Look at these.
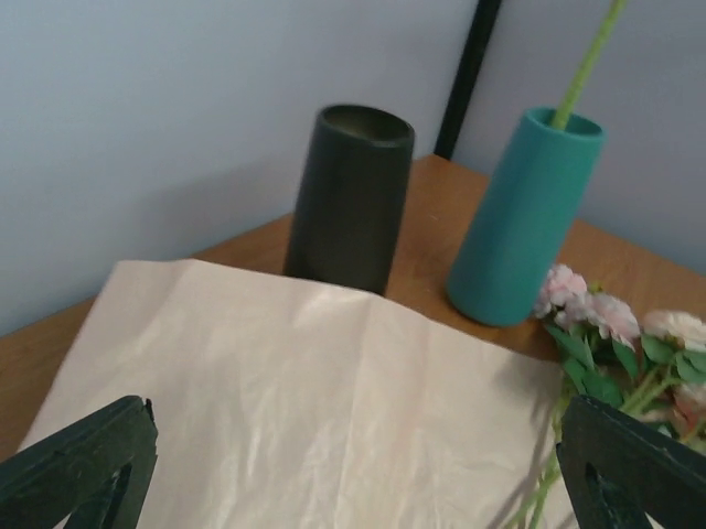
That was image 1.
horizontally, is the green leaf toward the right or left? right
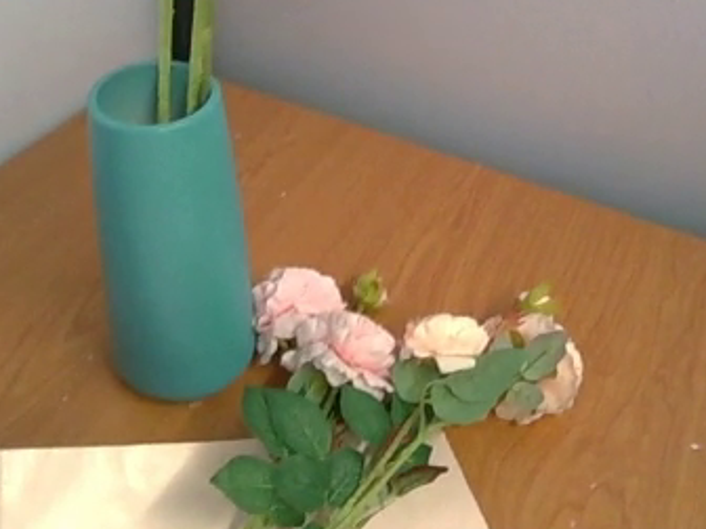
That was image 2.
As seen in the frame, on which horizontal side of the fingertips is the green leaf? left
